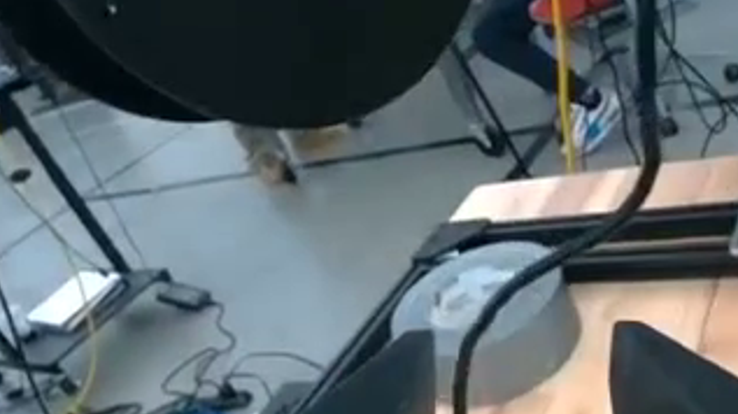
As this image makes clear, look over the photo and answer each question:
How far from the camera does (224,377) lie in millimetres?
2238

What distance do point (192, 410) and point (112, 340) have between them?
2.615 feet

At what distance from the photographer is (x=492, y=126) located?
2850 millimetres

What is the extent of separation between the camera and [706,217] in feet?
1.84

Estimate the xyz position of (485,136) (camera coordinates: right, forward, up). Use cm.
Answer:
(44.6, 283.9, 26.8)

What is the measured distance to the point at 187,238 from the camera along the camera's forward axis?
134.79 inches

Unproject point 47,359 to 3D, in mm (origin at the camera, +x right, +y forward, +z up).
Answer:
(-1063, 2653, -513)

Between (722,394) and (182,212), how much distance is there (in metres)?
3.78

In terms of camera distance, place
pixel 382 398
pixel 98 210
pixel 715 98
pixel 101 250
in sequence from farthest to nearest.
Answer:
pixel 98 210 → pixel 101 250 → pixel 715 98 → pixel 382 398

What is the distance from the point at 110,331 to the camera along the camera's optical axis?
9.476ft

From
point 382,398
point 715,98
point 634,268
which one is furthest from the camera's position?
point 715,98

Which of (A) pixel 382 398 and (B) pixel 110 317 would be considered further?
(B) pixel 110 317

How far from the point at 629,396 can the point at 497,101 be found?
3147 millimetres

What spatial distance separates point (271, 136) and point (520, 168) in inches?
53.23

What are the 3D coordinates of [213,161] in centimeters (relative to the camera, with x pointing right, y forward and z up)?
(-83.0, 424.4, 24.4)

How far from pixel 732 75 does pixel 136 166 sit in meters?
3.50

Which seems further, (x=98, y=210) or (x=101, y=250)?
(x=98, y=210)

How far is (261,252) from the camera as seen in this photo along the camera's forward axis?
115.12 inches

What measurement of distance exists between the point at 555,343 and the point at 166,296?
2.46 meters

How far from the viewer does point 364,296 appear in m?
2.30

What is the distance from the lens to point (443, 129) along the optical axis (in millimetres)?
3218

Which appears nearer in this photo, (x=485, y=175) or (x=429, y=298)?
(x=429, y=298)

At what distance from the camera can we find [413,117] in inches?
137.90
